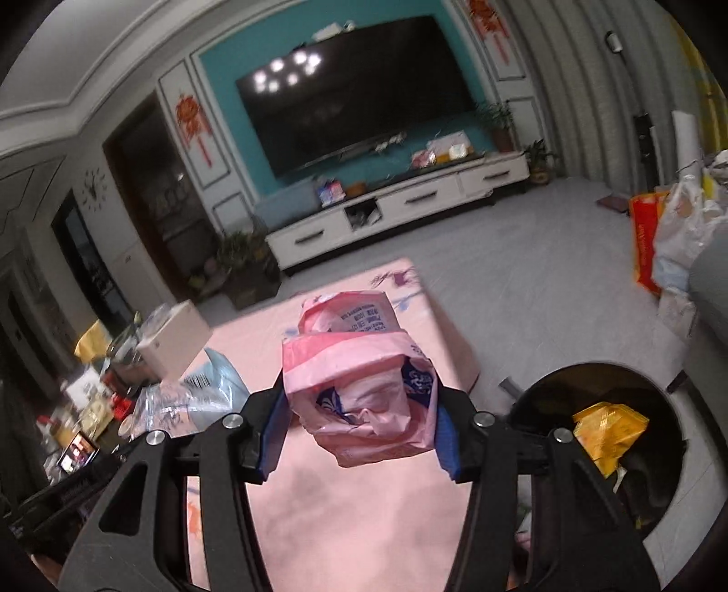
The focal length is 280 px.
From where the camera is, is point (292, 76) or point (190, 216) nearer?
point (292, 76)

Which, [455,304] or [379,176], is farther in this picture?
[379,176]

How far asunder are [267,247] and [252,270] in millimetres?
225

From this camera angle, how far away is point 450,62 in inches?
59.30

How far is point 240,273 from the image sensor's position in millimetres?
1985

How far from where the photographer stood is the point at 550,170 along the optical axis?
187.6 centimetres

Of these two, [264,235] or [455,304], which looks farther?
[264,235]

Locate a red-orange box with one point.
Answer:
[646, 242]

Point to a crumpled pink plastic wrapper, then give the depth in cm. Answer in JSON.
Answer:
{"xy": [360, 387], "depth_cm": 9.7}

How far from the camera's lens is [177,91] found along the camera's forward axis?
1528mm

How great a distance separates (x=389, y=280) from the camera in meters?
0.58

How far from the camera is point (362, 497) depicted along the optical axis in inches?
8.85

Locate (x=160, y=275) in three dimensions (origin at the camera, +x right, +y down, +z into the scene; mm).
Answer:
(-2153, -212, 2456)

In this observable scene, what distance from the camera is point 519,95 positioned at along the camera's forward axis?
5.327 feet

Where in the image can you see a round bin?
(605, 446)

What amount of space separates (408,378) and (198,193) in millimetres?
2573

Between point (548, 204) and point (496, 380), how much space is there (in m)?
1.49

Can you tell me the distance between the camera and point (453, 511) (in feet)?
0.59

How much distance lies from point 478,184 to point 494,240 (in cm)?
60.2

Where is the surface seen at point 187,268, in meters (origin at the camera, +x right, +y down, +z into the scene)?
(-2.134, -0.327, 2.975)
